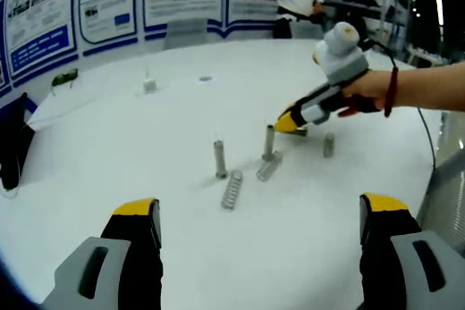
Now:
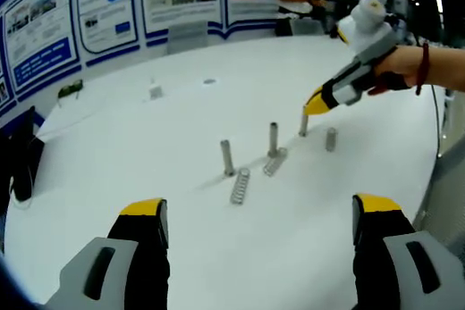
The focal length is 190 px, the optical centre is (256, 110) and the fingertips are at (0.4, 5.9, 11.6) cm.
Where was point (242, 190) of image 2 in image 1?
[234, 194]
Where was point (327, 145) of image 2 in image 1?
[325, 150]
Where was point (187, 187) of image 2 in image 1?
[179, 186]
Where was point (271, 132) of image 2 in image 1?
[267, 135]
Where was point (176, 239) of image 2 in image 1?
[167, 241]
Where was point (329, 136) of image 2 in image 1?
[327, 141]
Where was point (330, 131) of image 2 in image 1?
[328, 137]
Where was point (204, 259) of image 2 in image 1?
[194, 263]
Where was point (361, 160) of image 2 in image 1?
[358, 168]
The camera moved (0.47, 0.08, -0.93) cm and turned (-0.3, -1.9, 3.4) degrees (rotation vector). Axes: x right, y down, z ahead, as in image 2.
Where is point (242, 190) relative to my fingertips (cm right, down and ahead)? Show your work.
In image 1: (234, 194)
Lens distortion: small
Without the rotation = (234, 194) rotated by (0.3, 1.9, -3.4) degrees = (245, 194)
Disparity in y = 194 - 190 = 4 px, too small to triangulate
Depth by eye ≈ 23.7 cm
Right of the camera ≈ -1.8 cm
Down from the camera ≈ 10.7 cm
Offset = (right, down, depth) - fingertips = (-1.8, 10.7, 23.7) - (0.4, 5.9, 11.6) = (-2.2, 4.8, 12.1) cm
Between the fingers? no
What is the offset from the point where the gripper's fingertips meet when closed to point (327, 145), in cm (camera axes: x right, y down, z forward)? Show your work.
In image 1: (325, 150)
Lens distortion: small
Without the rotation = (325, 150) rotated by (0.3, 1.9, -3.4) degrees = (334, 145)
Disparity in x = 334 - 327 = 7 px, too small to triangulate
Depth by eye ≈ 30.2 cm
Right of the camera ≈ 12.2 cm
Down from the camera ≈ 5.8 cm
Offset = (right, down, depth) - fingertips = (12.2, 5.8, 30.2) - (0.4, 5.9, 11.6) = (11.8, -0.1, 18.6) cm
Between the fingers? no
